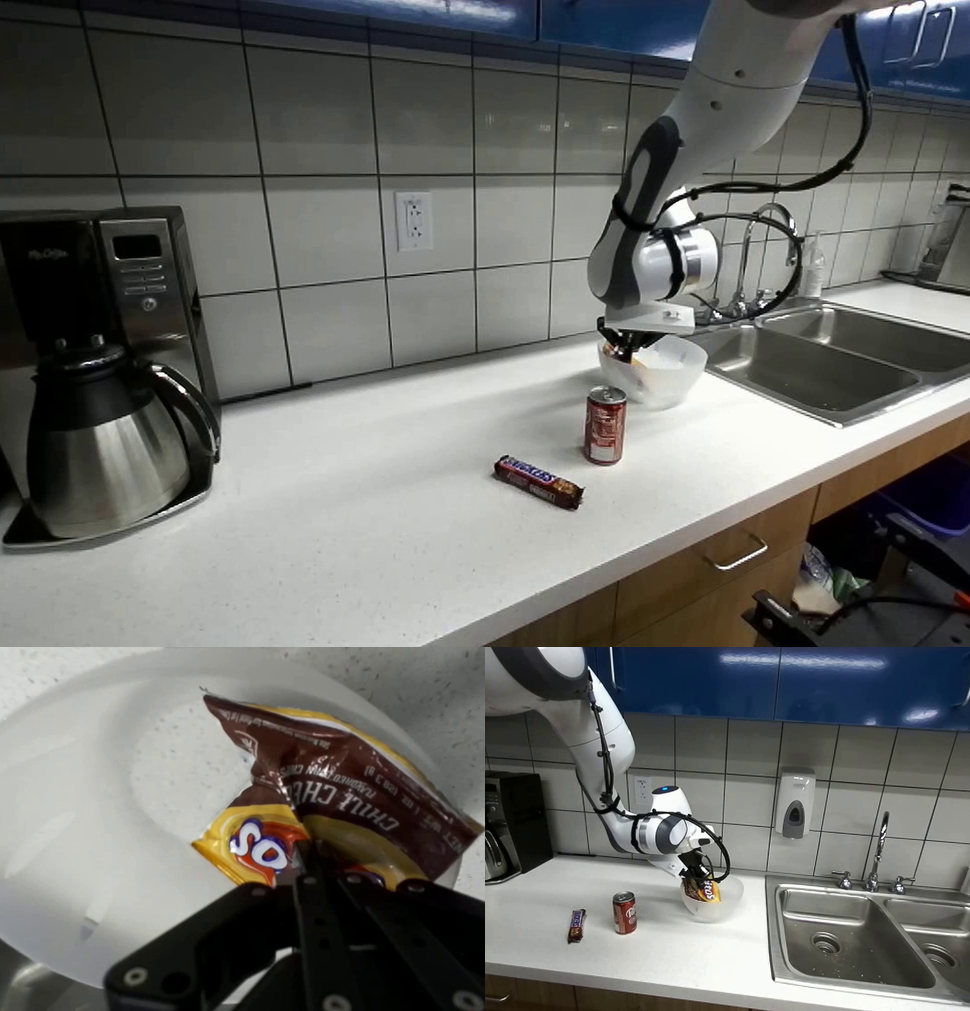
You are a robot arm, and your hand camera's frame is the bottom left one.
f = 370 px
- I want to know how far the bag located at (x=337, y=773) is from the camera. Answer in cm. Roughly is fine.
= 16
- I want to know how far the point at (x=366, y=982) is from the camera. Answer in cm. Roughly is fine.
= 9
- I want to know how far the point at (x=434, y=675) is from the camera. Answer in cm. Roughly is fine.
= 19
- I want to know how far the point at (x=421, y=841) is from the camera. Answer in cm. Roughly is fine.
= 16
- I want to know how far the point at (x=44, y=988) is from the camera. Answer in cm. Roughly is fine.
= 52
